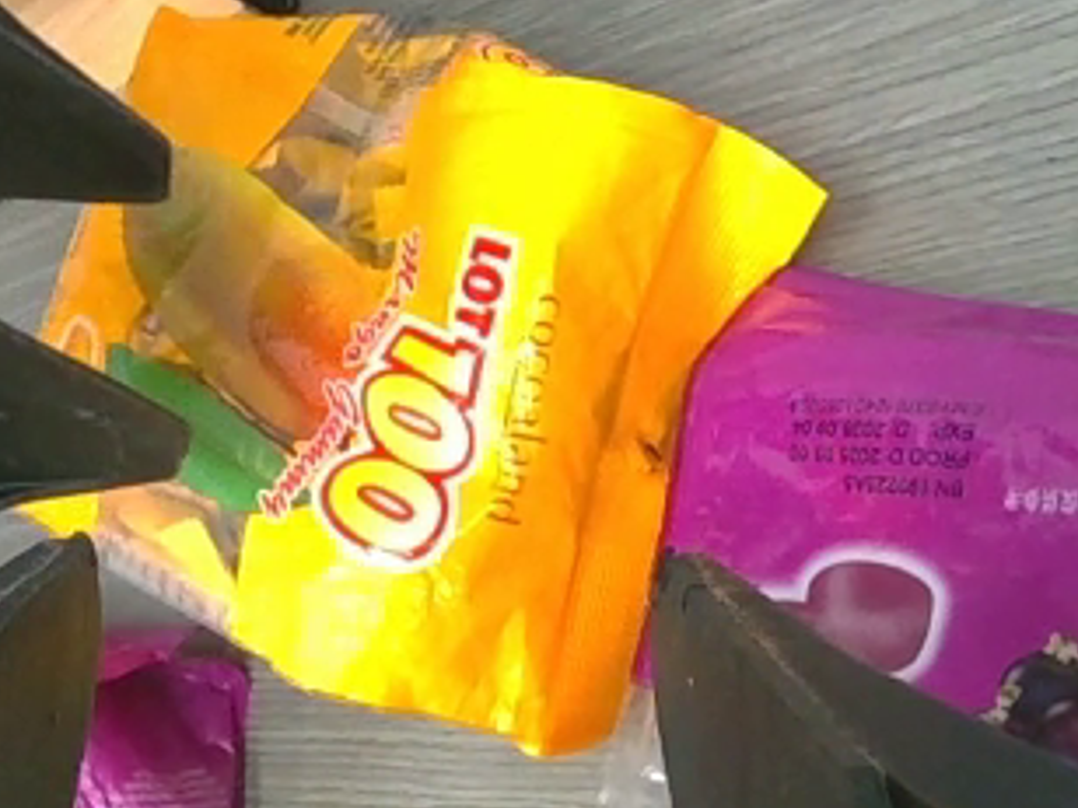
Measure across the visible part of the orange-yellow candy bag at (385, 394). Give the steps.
Real size ≈ 12.8 cm
Endpoints: (287, 672), (509, 49)
Size in pixels = √((509 - 287)² + (672 - 49)²) = 661 px
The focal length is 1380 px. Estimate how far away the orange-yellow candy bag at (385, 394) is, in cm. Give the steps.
Depth = focal length · real size / size in pixels = 1380 · 12.8 / 661 = 26.7 cm
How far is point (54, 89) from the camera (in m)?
0.265
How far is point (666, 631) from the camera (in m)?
0.144
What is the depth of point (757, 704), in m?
0.108
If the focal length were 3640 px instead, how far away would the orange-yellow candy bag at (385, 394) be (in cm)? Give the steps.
Depth = focal length · real size / size in pixels = 3640 · 12.8 / 661 = 70.5 cm
